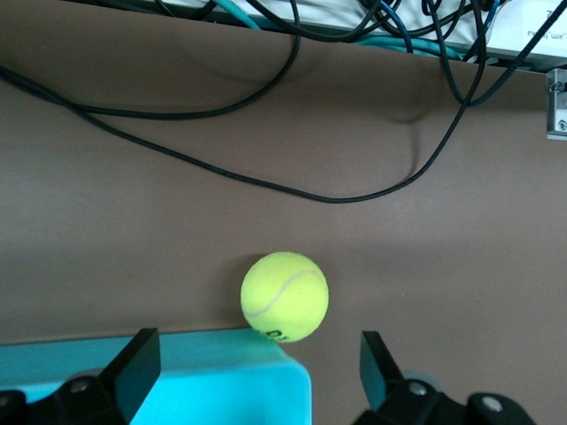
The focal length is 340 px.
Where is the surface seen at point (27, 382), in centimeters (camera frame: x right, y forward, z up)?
(-13.4, 17.7, -8.7)

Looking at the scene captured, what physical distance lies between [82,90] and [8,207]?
0.104m

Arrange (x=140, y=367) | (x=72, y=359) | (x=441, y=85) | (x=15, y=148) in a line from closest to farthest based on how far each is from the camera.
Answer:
(x=140, y=367) → (x=72, y=359) → (x=15, y=148) → (x=441, y=85)

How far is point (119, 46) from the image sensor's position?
0.899 feet

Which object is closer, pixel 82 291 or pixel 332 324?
pixel 82 291

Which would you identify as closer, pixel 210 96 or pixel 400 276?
pixel 210 96

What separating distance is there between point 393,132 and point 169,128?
0.204 m

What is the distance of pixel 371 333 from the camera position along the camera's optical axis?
0.142m

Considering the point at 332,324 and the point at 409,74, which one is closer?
the point at 332,324

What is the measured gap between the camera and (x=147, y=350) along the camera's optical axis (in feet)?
0.448

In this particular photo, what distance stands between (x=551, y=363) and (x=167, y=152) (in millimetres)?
433

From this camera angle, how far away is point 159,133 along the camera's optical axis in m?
0.278

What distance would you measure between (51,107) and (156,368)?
0.739 ft

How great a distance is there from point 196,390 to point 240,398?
0.036 metres

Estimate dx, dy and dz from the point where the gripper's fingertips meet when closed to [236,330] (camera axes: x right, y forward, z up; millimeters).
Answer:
(-29, 116, -36)

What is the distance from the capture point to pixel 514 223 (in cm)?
35.3

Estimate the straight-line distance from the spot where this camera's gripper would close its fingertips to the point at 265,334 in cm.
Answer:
9.1

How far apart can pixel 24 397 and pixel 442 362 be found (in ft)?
1.079

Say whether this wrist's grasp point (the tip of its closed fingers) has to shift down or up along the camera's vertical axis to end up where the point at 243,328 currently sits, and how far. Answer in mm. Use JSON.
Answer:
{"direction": "down", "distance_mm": 36}

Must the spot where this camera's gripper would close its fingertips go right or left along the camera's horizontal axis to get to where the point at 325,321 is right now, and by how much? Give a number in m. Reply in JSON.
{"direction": "right", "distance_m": 0.046}

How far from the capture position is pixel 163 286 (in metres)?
0.272

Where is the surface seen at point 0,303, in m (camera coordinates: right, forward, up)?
(-0.207, 0.247, -0.065)

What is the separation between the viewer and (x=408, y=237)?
0.324 m

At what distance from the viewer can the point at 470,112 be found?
348mm

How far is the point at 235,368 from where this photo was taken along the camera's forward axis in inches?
7.58

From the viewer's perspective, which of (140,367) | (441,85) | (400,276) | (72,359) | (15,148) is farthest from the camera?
(441,85)

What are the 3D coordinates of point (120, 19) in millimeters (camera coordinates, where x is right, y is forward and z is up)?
(-134, 275, 158)
